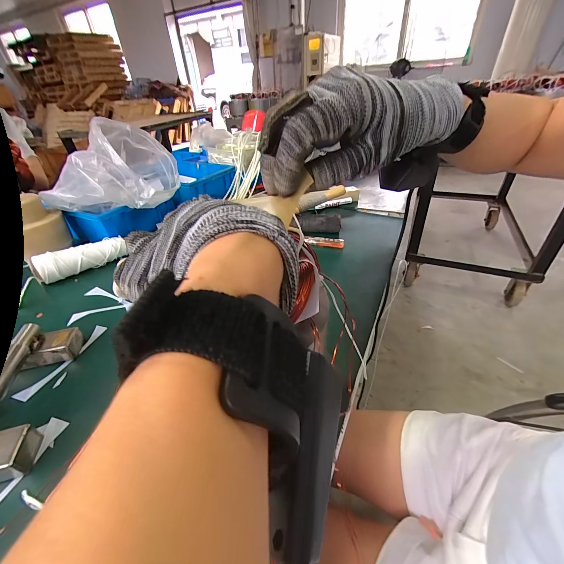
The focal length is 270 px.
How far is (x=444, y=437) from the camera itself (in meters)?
0.390

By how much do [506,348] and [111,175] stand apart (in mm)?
1526

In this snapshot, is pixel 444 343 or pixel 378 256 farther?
pixel 444 343

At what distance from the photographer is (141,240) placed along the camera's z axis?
0.178 meters

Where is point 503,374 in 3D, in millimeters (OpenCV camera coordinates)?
(865, 360, 1067)

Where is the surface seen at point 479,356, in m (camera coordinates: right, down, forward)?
(0.835, 0.315, 1.154)

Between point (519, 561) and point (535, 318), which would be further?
point (535, 318)

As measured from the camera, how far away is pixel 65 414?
11.87 inches

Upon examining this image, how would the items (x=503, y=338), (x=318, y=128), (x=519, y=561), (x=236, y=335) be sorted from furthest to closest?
(x=503, y=338) → (x=519, y=561) → (x=318, y=128) → (x=236, y=335)

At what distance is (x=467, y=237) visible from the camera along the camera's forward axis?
2058 mm

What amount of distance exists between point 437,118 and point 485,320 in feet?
4.803

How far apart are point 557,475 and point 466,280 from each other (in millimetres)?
1489

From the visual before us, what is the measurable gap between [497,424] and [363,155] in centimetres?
45.1

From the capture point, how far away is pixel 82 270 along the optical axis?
0.524m

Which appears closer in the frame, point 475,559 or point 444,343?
point 475,559

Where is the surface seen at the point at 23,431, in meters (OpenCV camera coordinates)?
(-0.247, 0.143, 0.262)

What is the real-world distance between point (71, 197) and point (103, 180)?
0.215 feet

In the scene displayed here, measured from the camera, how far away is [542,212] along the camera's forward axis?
161.2cm

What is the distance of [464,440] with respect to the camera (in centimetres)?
37.9

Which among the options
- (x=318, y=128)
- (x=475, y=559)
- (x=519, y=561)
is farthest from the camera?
(x=475, y=559)

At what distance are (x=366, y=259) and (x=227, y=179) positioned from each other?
445 millimetres

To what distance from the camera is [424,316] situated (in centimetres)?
135.9

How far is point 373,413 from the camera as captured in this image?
485 mm
